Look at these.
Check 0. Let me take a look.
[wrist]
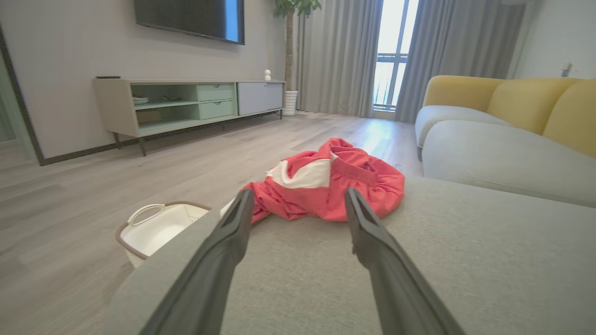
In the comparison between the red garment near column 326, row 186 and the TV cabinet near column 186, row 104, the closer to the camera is the red garment.
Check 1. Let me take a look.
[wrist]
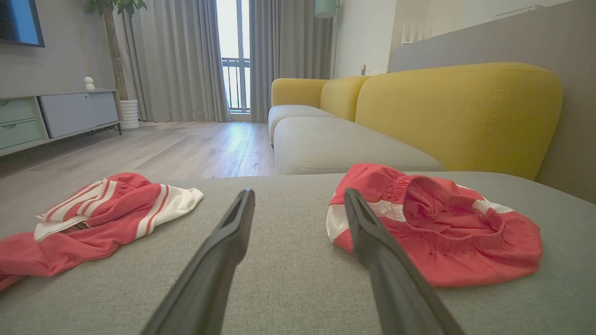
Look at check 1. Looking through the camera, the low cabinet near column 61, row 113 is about 1.75 m away.
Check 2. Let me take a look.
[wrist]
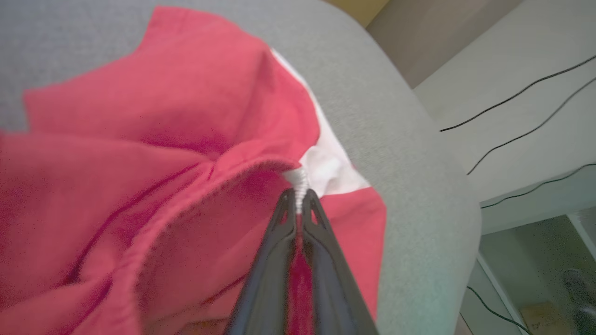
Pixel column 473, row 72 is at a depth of 0.71 m.
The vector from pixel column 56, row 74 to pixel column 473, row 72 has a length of 0.96 m.
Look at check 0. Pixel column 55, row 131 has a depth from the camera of 1.38 m.
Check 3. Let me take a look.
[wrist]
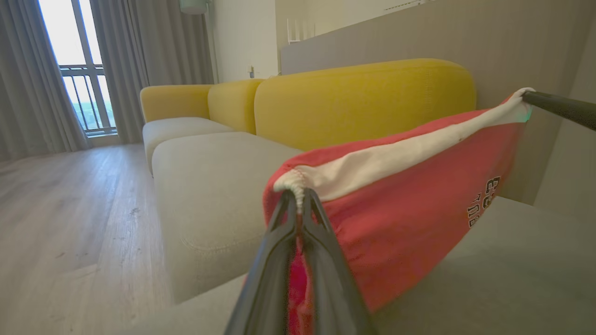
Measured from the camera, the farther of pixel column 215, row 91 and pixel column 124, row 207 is pixel column 215, row 91.
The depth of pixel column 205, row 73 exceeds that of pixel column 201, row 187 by 2.60 m.
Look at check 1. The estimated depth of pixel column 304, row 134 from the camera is 1.03 m.
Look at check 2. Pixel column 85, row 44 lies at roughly 0.11 m from the camera.
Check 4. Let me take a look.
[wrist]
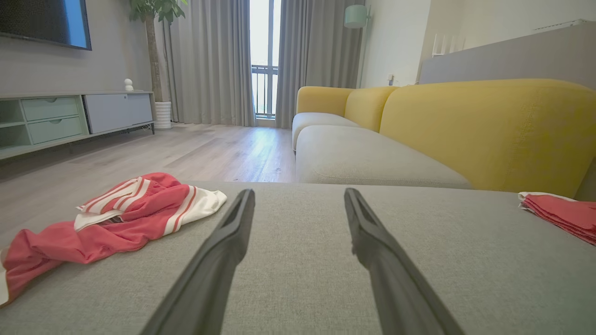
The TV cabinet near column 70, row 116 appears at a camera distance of 1.66 m.
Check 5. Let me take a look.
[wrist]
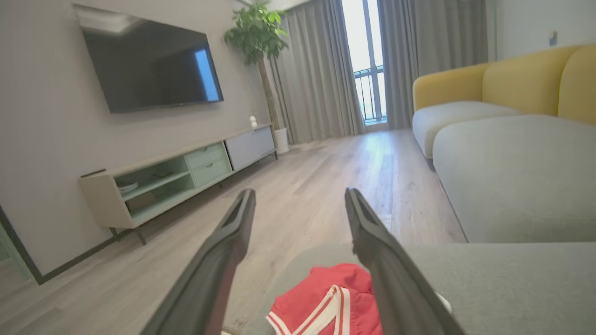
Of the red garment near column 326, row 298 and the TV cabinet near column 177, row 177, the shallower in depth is the red garment.
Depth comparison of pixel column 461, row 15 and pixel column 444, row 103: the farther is pixel column 461, row 15.
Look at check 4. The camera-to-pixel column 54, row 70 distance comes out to 1.80 m.
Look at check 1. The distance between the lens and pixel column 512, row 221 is 0.30 m.
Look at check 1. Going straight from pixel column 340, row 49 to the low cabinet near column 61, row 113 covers 3.13 m.
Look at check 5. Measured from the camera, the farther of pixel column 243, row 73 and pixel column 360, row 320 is pixel column 243, row 73.
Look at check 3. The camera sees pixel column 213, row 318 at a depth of 0.23 m.
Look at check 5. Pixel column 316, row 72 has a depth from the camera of 3.62 m.
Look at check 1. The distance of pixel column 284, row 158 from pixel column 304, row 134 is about 0.23 m.
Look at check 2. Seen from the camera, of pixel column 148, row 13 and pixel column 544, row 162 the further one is pixel column 544, row 162.
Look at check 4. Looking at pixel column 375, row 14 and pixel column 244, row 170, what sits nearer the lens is pixel column 244, row 170.
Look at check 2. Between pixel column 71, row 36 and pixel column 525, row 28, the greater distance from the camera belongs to pixel column 525, row 28.
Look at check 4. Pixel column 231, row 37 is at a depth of 3.42 m.
